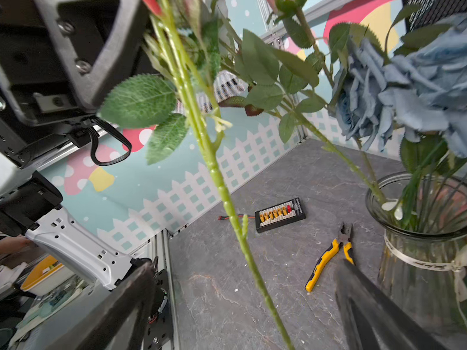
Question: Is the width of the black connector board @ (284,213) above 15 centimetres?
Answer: no

